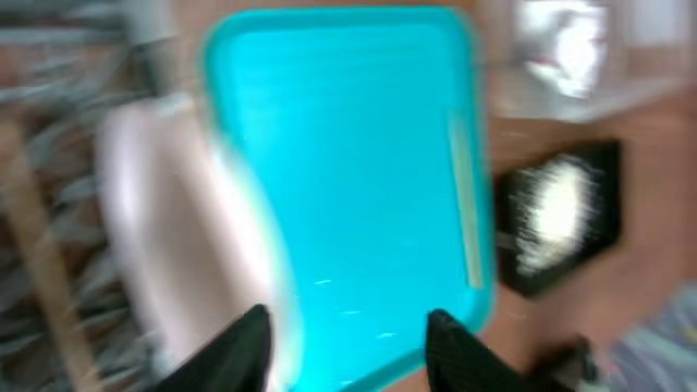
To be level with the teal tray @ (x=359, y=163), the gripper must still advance 0.28 m.
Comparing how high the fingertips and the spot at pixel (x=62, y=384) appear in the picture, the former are higher.
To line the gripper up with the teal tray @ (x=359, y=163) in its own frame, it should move 0.01 m to the right and 0.06 m down.
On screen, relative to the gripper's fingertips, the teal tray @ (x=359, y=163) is higher.
